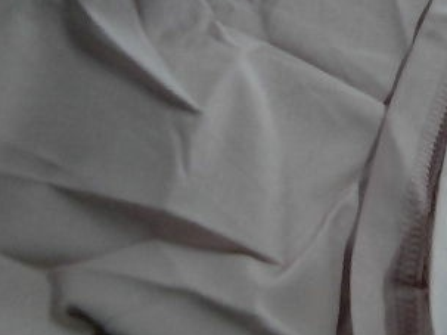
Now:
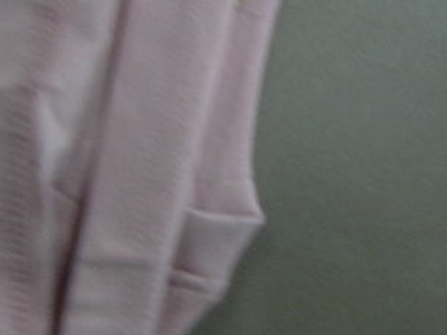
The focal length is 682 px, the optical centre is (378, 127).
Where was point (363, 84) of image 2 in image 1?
out of view
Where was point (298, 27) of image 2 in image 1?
out of view
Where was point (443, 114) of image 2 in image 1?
out of view
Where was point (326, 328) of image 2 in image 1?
out of view
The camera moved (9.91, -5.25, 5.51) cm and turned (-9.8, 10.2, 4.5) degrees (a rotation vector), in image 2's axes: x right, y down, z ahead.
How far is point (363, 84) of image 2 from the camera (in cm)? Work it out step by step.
Match in image 1: out of view, so can't triangulate
Depth by eye ≈ 21.6 cm
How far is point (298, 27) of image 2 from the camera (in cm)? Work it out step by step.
Match in image 1: out of view, so can't triangulate
Depth by eye ≈ 20.9 cm
